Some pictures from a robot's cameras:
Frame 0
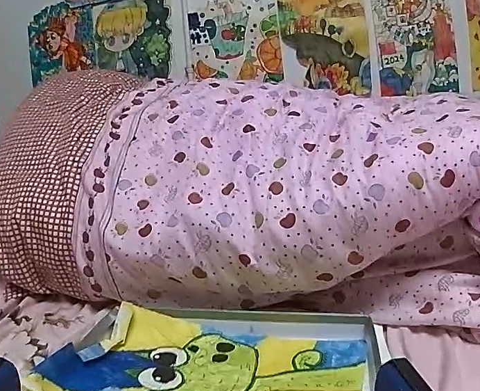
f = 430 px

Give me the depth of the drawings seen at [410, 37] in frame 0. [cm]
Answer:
Approximately 113.4 centimeters.
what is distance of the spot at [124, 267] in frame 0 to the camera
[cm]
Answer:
55.1 centimeters or so.
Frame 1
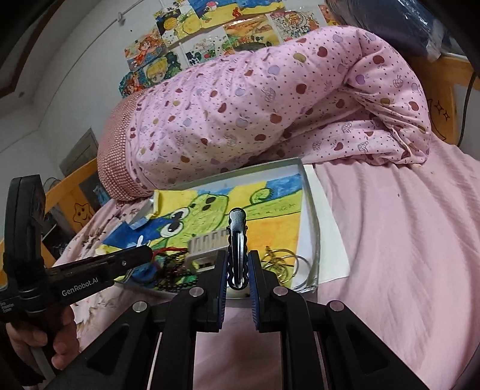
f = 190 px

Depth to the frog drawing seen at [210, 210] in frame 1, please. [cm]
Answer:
Approximately 33.0 centimeters.
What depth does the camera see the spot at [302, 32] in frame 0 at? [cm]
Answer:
The camera is 116.7 centimeters from the spot at [302, 32] in frame 0.
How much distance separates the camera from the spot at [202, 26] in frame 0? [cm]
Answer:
It's about 119.0 centimeters away.
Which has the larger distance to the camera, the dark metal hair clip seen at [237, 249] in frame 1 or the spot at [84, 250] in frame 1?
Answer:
the spot at [84, 250] in frame 1
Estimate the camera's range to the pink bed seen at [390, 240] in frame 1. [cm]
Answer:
Estimated at 13.5 centimeters.
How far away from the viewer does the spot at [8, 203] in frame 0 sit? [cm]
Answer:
Looks like 62.3 centimeters.
